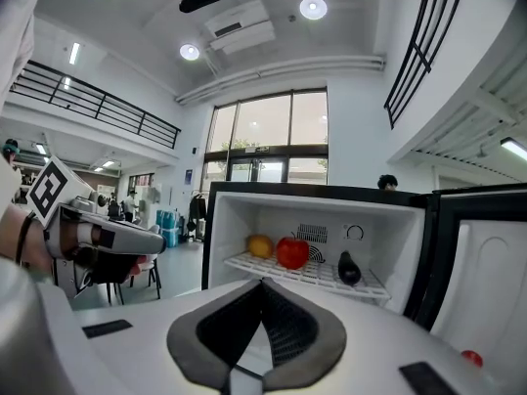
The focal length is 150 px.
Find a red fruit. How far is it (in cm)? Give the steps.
Pixel: (293, 251)
Edge pixels: (276, 253), (308, 253)
Size in pixels = 308 - 276 = 32 px
Actual size ≈ 7.2 cm
Distance = focal length * actual size / size in pixels = 150 * 7.2 / 32 = 33.8 cm
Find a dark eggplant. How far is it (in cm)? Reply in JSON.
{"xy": [350, 274], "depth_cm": 23.7}
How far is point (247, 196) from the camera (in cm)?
27.0
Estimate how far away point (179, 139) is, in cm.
406.6
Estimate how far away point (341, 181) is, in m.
2.467
